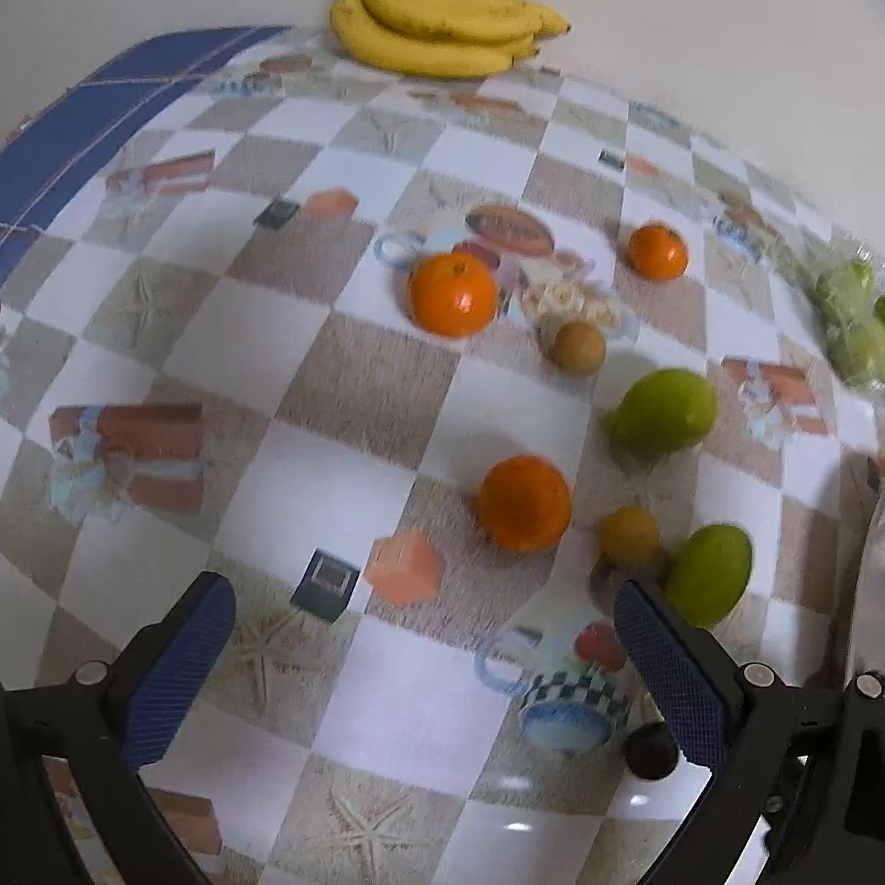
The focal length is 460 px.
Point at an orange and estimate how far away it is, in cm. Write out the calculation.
Pixel: (522, 507)
Endpoints: (523, 455), (523, 551)
Size in the image = 551 - 455 = 96 px
True size: about 3.5 cm
Distance from the camera = focal length * true size / size in the image = 460 * 3.5 / 96 = 16.8 cm
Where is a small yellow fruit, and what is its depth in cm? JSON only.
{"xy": [629, 537], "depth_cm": 16.5}
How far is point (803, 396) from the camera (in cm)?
22.3
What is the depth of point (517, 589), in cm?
17.3
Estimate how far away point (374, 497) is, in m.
0.18
